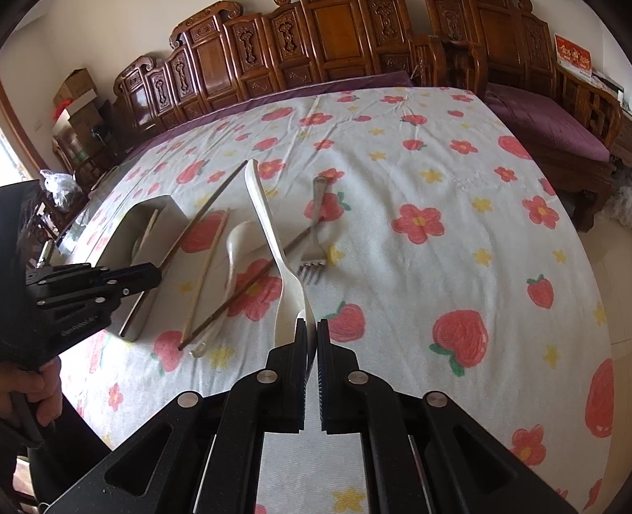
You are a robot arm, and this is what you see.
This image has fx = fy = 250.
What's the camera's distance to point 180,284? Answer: About 274 mm
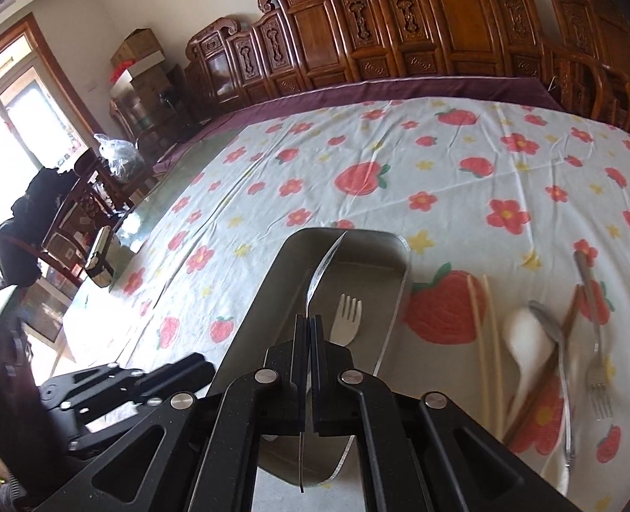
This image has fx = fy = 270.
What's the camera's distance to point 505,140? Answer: About 318 mm
